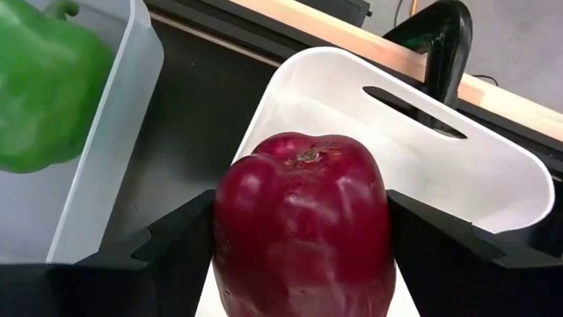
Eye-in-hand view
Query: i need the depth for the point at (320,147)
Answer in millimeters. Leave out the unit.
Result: 96
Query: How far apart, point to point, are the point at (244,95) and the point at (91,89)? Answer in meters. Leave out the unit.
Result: 0.089
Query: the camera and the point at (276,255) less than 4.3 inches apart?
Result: Yes
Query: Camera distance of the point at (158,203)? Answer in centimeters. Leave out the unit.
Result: 19.6
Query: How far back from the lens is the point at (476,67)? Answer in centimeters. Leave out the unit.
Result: 109.4
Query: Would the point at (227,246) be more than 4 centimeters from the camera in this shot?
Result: Yes
